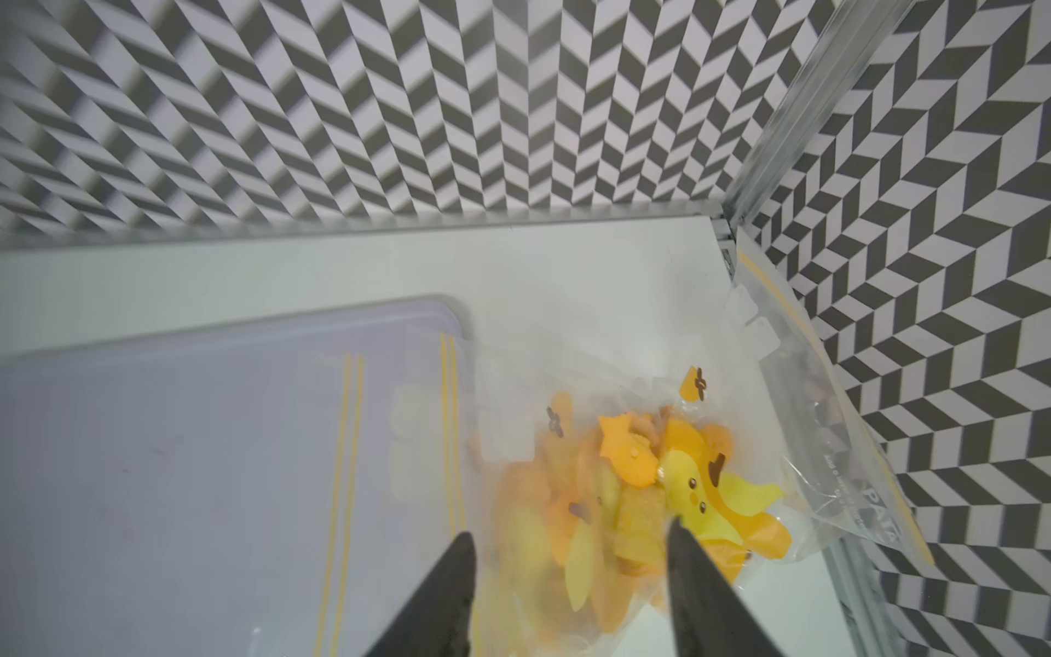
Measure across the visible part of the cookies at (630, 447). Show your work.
Actual size: about 3.3 cm
Endpoints: (610, 461), (645, 438)
Apparent size = sqrt((645 - 610)^2 + (461 - 438)^2) = 42 px
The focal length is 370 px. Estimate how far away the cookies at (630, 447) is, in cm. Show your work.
Depth = focal length * actual size / apparent size = 370 * 3.3 / 42 = 29.1 cm
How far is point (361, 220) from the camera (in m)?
0.403
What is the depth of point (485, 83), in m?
0.310
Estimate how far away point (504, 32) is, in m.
0.281
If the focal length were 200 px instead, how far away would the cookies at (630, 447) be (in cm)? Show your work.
Depth = focal length * actual size / apparent size = 200 * 3.3 / 42 = 15.7 cm
